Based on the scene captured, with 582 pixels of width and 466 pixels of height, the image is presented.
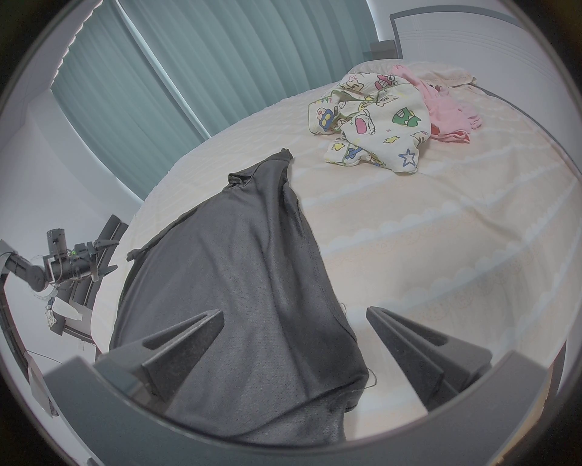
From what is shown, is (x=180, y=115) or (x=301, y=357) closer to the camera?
(x=301, y=357)

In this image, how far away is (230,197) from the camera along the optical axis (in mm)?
301

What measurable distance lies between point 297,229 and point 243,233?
85mm

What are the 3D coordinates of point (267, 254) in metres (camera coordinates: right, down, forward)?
(-0.028, 0.025, 0.183)

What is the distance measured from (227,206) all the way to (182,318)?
0.207 metres

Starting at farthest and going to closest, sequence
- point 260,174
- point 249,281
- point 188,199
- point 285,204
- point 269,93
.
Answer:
1. point 269,93
2. point 188,199
3. point 260,174
4. point 285,204
5. point 249,281

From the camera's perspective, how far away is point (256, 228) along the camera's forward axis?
219 mm

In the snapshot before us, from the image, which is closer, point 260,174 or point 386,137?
point 386,137

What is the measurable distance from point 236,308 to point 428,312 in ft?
0.632

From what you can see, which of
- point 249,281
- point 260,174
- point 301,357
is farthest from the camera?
point 260,174

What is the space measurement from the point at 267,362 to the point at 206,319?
0.092 meters

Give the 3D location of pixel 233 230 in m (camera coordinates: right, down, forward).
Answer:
(-0.092, -0.004, 0.241)

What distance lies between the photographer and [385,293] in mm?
125

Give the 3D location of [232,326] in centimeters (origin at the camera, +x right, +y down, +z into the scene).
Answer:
(-6.5, 10.4, 15.2)

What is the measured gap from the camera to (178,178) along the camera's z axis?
68.2 cm

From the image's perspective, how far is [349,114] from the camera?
25.3 cm

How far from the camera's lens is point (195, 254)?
0.812ft

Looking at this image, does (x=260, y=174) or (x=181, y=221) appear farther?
(x=181, y=221)

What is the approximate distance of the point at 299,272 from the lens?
0.161 meters

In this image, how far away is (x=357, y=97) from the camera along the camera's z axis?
23.7cm

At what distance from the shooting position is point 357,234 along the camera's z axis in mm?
168

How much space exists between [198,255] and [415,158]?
35.7cm

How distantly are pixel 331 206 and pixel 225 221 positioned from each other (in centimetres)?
18.2
